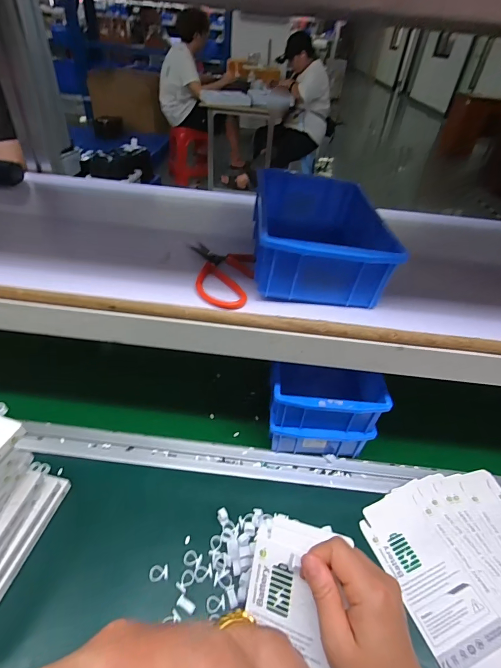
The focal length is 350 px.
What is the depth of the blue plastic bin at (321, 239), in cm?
39.5
